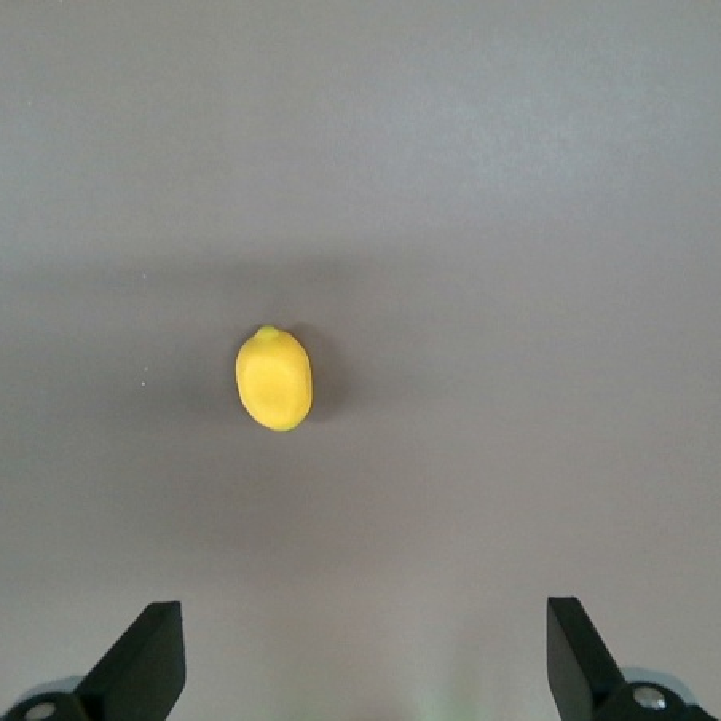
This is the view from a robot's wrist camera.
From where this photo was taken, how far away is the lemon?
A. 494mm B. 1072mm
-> A.
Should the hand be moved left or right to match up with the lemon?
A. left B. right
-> A.
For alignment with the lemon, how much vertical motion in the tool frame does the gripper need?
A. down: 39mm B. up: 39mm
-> B.
